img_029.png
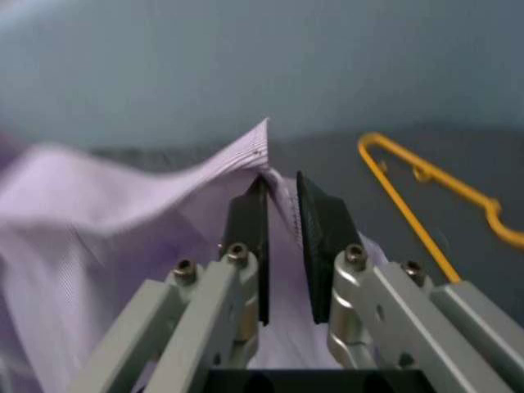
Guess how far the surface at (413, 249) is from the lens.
Around 380mm

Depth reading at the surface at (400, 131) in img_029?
Around 549mm

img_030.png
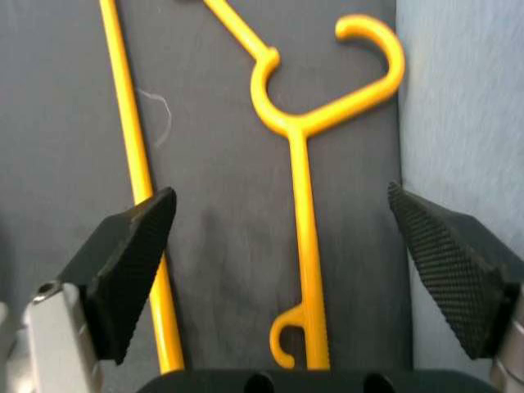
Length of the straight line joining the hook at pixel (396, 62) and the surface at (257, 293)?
Around 148mm

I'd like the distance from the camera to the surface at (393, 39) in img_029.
Around 469mm

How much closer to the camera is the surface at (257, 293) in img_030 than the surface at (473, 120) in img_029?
314mm

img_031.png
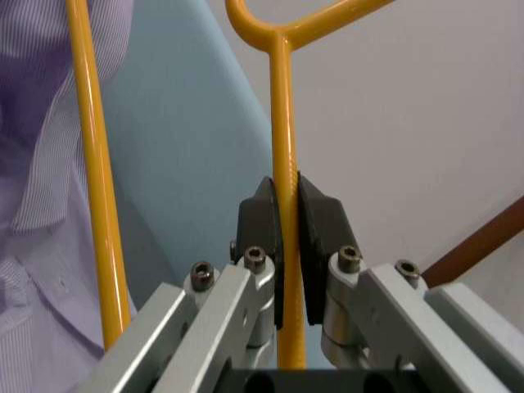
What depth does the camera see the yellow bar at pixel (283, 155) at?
Around 121mm

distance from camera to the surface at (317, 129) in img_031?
Around 702mm

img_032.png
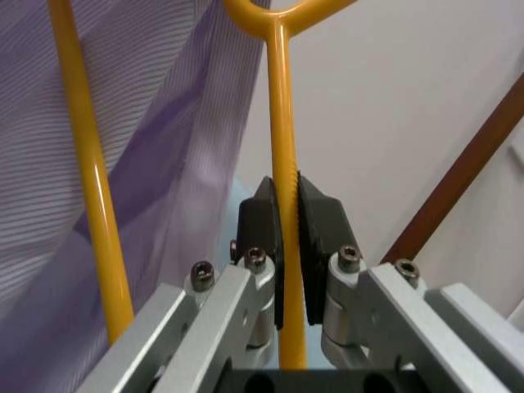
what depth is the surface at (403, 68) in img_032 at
Around 617mm

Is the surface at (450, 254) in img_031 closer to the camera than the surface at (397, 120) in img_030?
No

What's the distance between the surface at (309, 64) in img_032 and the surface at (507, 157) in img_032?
Around 561mm

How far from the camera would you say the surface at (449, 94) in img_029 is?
Around 478mm

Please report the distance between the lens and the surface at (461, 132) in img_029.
Around 498mm

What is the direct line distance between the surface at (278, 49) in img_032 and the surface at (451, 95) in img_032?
Around 690mm

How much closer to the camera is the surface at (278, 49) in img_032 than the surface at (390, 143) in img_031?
557mm

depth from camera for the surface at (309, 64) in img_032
Around 599mm

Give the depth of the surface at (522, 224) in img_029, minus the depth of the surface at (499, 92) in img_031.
-302mm

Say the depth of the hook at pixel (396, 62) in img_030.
Around 179mm

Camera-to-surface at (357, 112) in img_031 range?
Around 690mm

